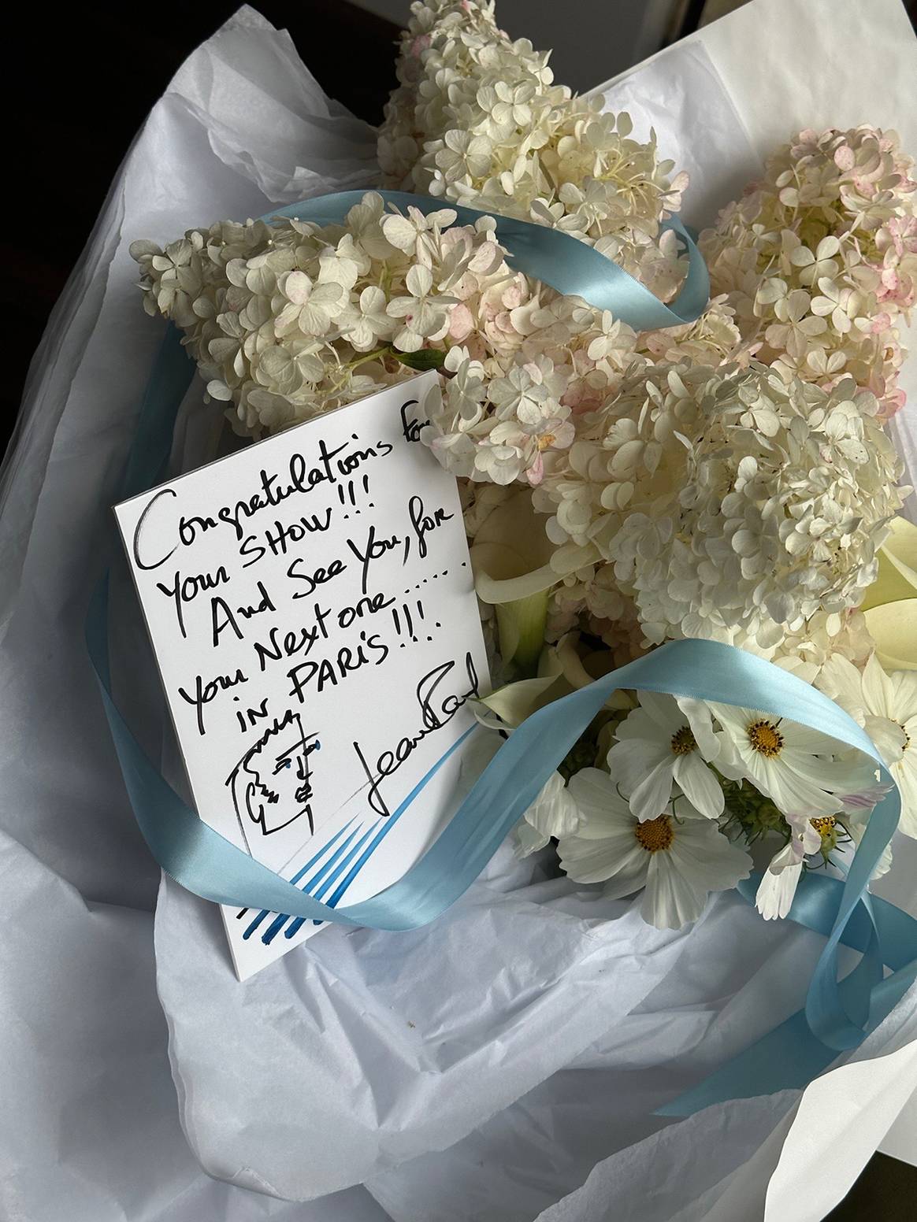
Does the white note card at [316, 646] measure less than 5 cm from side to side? No
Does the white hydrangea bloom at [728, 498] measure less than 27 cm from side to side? Yes
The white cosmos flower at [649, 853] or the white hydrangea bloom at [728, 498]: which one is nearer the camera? The white hydrangea bloom
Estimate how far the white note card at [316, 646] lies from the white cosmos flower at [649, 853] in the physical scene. Around 16.6 cm
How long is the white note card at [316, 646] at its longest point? Around 21.0 cm
